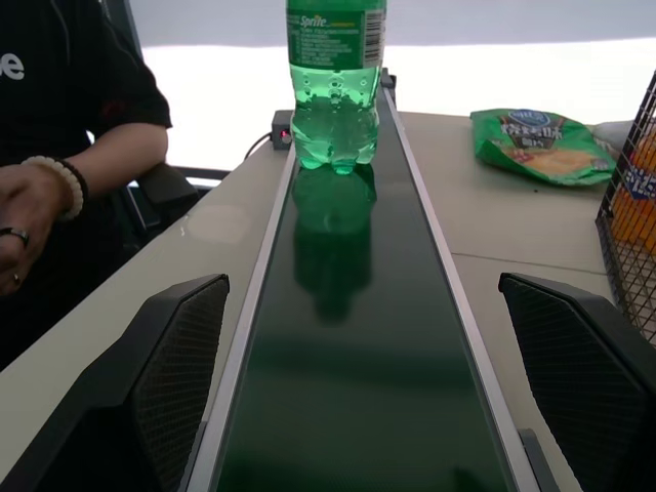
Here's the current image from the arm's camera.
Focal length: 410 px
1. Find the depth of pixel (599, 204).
15.0 in
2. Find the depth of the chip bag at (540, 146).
18.1 in
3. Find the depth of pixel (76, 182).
18.9 in
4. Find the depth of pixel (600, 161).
16.3 in
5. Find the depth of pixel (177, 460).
2.7 in
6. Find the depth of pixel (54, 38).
23.0 in
